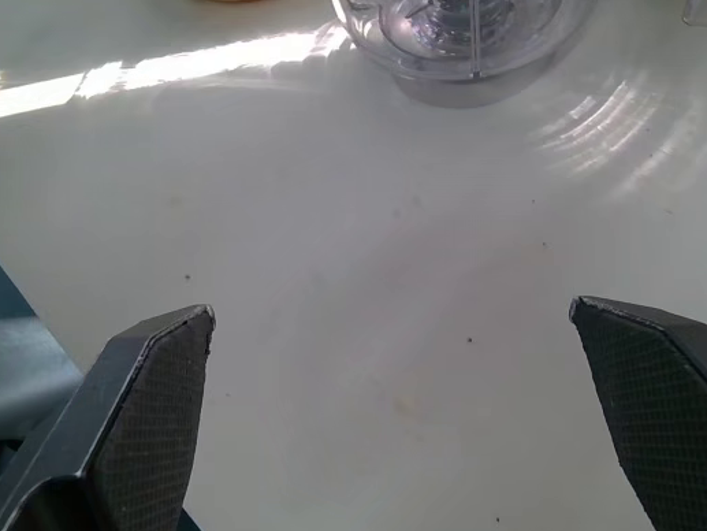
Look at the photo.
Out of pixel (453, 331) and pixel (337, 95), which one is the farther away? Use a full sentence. Between pixel (453, 331) and pixel (337, 95), the greater distance from the camera belongs to pixel (337, 95).
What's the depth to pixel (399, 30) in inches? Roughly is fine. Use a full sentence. The scene depth at pixel (399, 30) is 10 inches.
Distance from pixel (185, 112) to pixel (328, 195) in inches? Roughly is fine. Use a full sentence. From pixel (328, 195) to pixel (185, 112) it is 4 inches.
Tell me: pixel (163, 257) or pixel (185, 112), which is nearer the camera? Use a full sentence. Measured from the camera, the closer of pixel (163, 257) and pixel (185, 112) is pixel (163, 257).
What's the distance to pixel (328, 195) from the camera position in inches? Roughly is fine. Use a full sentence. Looking through the camera, pixel (328, 195) is about 9 inches away.
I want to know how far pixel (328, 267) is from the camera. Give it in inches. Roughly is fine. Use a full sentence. Pixel (328, 267) sits 8 inches from the camera.
